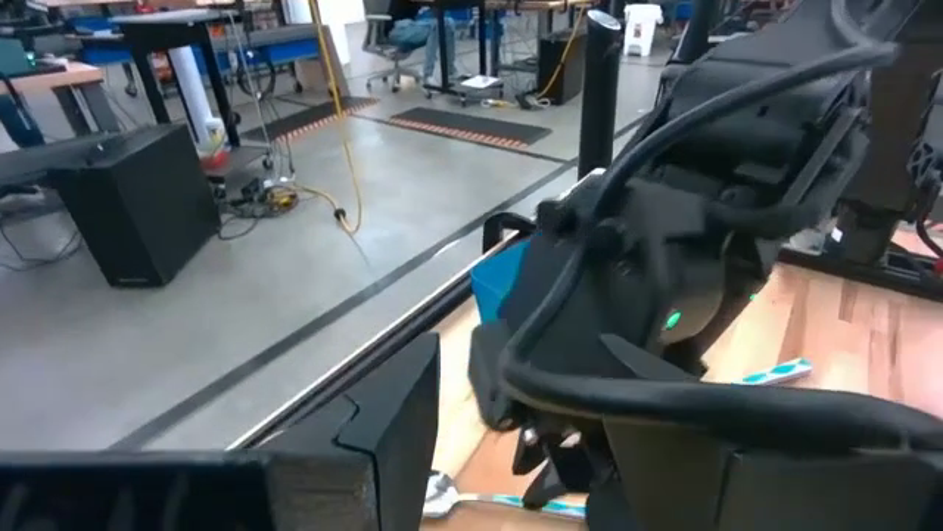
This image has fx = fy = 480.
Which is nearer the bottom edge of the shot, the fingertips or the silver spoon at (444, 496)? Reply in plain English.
The silver spoon at (444, 496) is closer to the bottom edge than the fingertips.
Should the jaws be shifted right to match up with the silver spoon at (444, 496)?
No.
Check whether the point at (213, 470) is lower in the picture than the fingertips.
Yes.
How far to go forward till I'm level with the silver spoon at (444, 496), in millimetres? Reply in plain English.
In the gripper's forward direction, the gap from the tips to the silver spoon at (444, 496) measures 179 millimetres.
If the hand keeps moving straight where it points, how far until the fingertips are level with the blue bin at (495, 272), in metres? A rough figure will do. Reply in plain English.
Along where the gripper points, the separation between its tips and the blue bin at (495, 272) is 0.39 metres.
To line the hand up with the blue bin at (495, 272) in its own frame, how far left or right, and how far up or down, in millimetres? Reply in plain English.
The sideways and vertical offset from the gripper's axis to the blue bin at (495, 272) is 10 millimetres to the right and 124 millimetres down.
